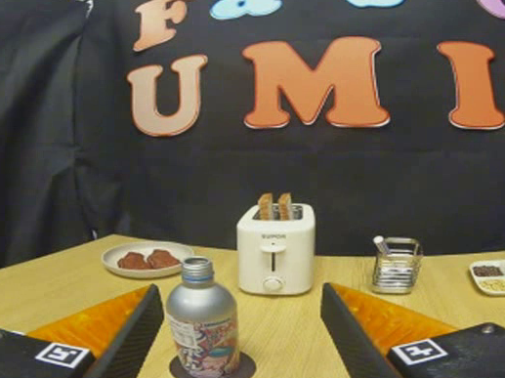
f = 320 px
Does the width of the toaster exceed 60 millimetres?
yes

the toaster vs the dark coaster, which is further away
the toaster

